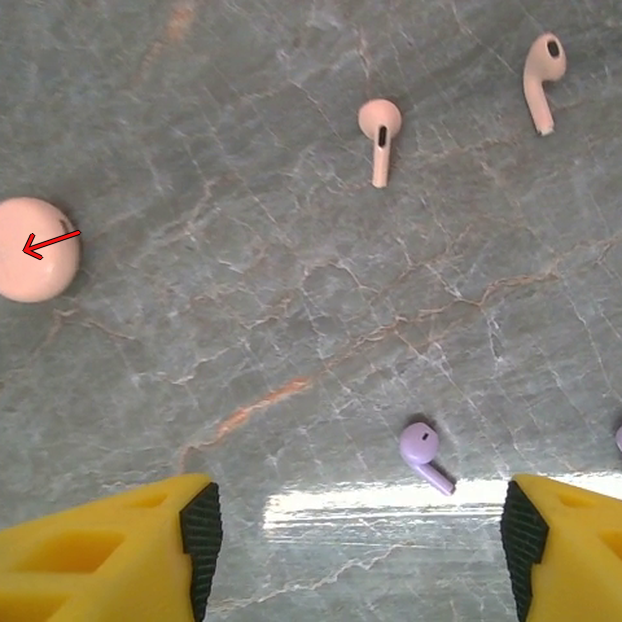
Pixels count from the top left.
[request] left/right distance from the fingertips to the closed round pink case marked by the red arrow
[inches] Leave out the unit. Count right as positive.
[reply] -6.0
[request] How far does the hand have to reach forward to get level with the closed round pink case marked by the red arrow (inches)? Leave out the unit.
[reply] 5.9
